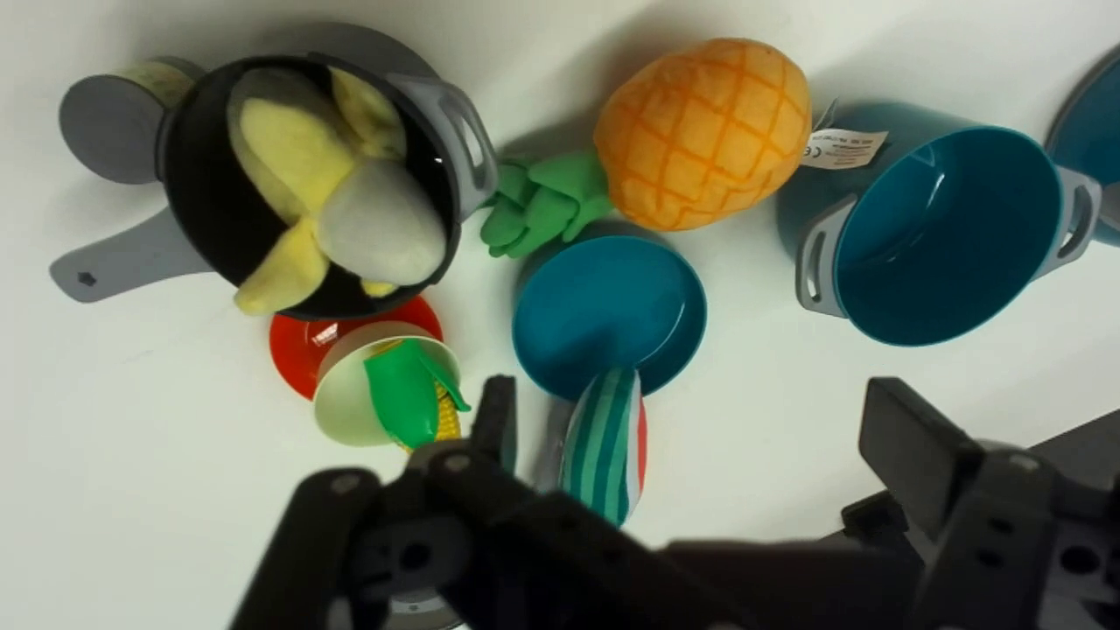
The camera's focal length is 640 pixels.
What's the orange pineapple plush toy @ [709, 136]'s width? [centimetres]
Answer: 9.3 centimetres
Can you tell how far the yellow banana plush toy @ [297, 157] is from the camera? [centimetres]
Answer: 25.5 centimetres
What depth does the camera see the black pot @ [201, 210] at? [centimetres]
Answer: 26.8 centimetres
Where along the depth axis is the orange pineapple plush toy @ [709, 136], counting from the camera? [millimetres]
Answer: 267 millimetres
